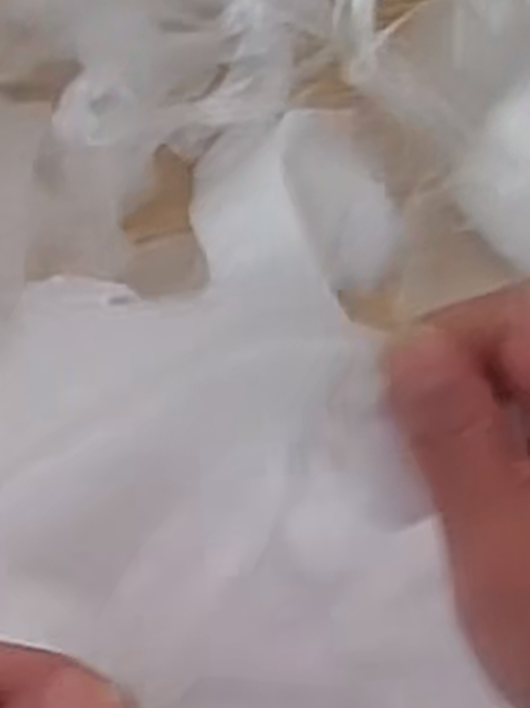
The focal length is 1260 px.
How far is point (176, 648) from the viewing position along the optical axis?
0.34 m

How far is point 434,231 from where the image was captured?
0.40 metres

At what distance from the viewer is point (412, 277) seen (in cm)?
40.0

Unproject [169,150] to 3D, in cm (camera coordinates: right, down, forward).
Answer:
(-3.1, -6.5, 42.1)

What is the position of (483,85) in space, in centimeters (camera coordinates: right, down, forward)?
(7.0, -8.5, 41.3)

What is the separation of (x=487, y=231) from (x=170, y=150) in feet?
0.35

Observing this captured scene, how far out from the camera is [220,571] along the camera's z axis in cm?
34.1

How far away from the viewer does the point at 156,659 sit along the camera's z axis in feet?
1.09

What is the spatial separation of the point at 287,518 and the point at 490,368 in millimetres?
100

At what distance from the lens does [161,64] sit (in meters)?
0.40

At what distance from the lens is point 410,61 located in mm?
411

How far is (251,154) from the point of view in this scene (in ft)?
1.30

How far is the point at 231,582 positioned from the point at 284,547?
0.02 metres

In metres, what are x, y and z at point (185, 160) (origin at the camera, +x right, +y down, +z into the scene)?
(-0.026, -0.063, 0.426)

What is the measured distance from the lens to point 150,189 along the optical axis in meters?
0.42
